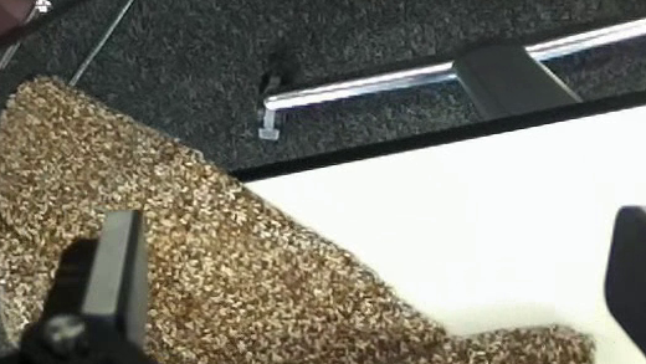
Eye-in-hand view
How far away from the viewer does the clothing @ <241, 268> sit, in cm? Round it. Just the number.
=> 51
Is the point at <570, 82> nearer the camera than the point at <175, 185>, or is it the reverse?
=> point at <175, 185>
In this picture, how far from the camera is the point at <164, 154>, in cm? Round it. Just the number.
=> 49
Can you tell how far the point at <185, 359> is from the camera, in cm? Round it. Just the number.
=> 51
